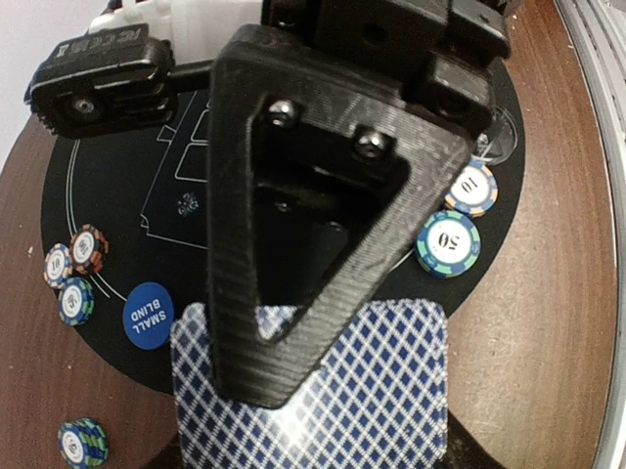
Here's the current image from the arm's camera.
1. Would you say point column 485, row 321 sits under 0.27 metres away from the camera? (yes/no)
Yes
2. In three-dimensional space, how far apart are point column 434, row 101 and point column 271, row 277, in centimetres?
16.0 centimetres
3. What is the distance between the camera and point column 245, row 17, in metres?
0.087 metres
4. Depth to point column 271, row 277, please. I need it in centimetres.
20.7 centimetres
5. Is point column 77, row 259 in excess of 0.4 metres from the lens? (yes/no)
No
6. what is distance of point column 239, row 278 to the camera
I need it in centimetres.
6.9 centimetres
